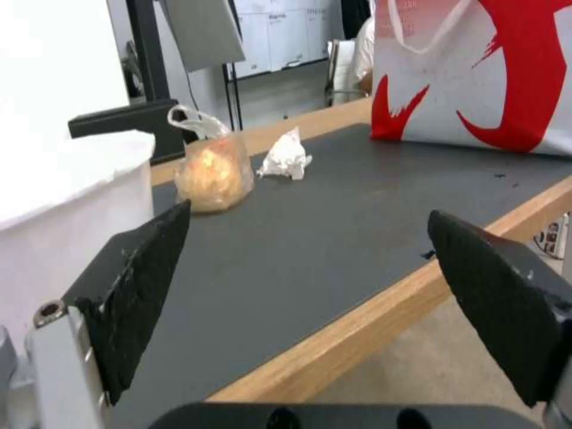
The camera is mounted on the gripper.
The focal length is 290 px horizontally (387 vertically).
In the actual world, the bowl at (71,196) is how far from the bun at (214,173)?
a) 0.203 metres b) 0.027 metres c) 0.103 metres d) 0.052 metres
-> a
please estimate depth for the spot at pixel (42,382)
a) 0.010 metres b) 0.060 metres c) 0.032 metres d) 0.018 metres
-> b
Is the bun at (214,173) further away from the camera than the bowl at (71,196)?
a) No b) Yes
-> b
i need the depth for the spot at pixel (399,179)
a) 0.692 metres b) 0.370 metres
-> b
